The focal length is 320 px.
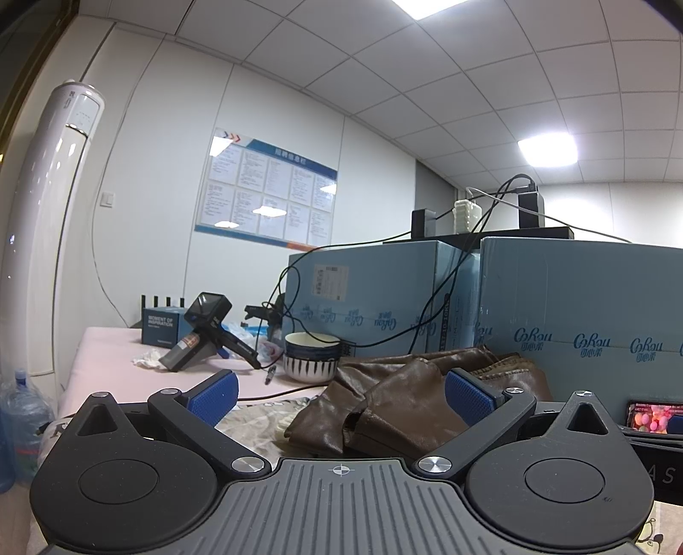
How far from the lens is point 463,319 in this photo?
0.513 metres

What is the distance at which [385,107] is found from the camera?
238.2 centimetres

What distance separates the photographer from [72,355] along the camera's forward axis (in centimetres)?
130.9

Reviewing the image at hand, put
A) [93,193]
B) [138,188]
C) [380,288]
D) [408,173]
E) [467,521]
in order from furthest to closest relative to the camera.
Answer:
1. [408,173]
2. [138,188]
3. [93,193]
4. [380,288]
5. [467,521]

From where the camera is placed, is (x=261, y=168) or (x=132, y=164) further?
(x=261, y=168)

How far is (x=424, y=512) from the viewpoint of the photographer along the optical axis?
0.153ft

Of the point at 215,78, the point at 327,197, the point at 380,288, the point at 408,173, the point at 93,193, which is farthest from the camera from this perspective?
the point at 408,173

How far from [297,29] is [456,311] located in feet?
6.830

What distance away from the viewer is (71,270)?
1309mm

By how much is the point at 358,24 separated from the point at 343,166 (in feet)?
4.188

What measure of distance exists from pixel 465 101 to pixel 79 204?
9.150ft

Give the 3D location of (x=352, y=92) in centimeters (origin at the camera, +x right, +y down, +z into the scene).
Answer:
(6.9, -162.7, 222.1)

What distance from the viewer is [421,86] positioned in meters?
2.020

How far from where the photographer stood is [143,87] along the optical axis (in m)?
1.440

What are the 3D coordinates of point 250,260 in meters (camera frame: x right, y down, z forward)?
(-0.640, -0.228, 2.120)

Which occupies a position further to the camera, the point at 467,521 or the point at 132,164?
the point at 132,164

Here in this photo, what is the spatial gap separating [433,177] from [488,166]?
664mm

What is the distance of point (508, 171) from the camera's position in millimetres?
3034

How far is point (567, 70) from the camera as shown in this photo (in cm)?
133.4

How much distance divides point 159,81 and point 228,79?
0.527 m

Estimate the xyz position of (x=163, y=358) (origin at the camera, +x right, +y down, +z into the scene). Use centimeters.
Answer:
(-33.3, 12.0, 51.5)

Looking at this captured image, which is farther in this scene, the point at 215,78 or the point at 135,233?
the point at 215,78

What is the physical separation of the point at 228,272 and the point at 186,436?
2.079 metres
